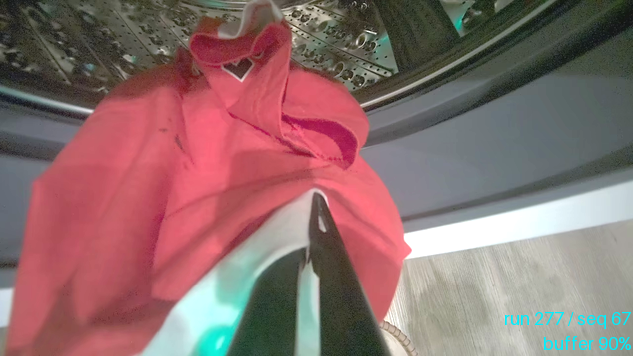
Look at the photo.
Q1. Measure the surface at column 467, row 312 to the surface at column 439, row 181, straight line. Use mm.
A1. 507 millimeters

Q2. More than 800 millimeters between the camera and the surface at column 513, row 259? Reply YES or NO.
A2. NO

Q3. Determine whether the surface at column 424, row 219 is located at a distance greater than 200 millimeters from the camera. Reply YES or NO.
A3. NO

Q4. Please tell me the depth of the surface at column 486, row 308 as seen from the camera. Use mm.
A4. 493 millimeters

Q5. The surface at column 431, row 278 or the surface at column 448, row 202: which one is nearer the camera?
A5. the surface at column 448, row 202

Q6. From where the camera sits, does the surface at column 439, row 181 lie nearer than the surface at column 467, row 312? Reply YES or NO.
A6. YES

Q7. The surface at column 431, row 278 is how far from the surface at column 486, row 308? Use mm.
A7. 135 millimeters

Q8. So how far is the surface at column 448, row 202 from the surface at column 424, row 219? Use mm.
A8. 17 millimeters

